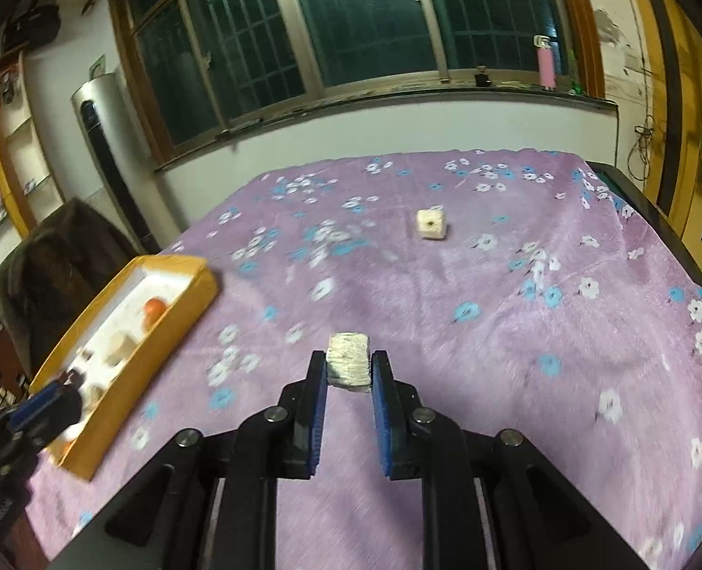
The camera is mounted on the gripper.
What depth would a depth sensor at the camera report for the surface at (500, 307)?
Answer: 20.7 cm
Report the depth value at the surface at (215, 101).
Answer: 125.3 cm
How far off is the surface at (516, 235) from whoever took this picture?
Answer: 27.0 cm
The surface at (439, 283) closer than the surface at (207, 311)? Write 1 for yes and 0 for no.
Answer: 1
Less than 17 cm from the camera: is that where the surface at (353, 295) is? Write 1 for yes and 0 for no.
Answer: 0
